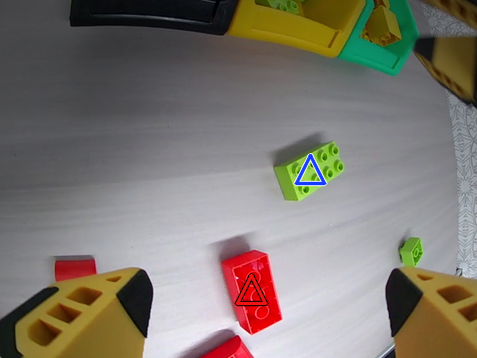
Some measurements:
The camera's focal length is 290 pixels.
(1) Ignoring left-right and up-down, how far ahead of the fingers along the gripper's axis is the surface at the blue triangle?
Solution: 15.1 centimetres.
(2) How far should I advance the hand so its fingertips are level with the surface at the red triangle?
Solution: 7.2 centimetres.
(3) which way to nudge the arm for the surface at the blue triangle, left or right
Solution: Right.
